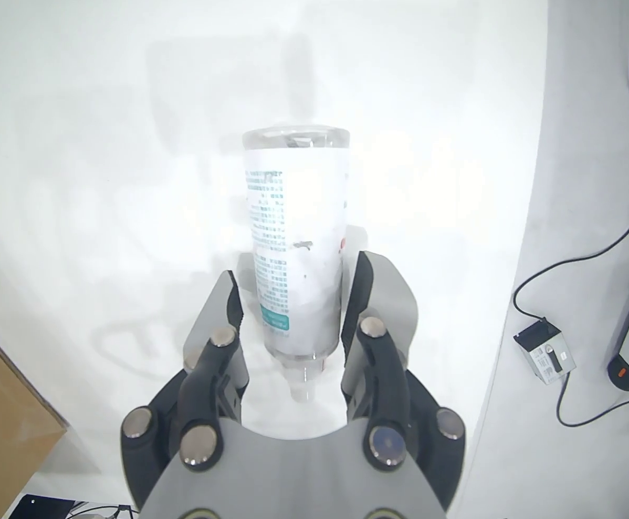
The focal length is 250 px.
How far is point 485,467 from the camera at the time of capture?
1.248 m

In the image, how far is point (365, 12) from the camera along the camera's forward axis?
0.304ft

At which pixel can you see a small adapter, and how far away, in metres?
(544, 350), 0.871 metres

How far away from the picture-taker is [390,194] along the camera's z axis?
12.3 centimetres

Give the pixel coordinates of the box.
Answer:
(7, 403)

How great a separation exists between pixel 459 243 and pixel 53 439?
1.121 ft

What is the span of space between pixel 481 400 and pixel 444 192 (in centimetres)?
15.8

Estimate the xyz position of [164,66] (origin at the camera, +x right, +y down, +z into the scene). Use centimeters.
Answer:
(-6.3, -8.1, 10.0)

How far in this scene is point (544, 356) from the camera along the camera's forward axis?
0.882m

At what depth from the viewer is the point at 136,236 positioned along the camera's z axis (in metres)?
0.131

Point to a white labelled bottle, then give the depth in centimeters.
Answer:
(293,204), 8.6 centimeters

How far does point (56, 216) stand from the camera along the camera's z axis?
0.126 m

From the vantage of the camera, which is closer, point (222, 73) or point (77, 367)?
point (222, 73)

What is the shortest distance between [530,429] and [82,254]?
5.606 feet

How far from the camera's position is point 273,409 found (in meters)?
0.186

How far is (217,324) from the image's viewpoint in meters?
0.092

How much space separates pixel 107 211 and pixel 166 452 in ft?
0.390

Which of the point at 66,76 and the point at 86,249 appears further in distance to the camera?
the point at 86,249

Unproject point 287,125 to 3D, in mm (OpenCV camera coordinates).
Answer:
(-12, -58, 110)
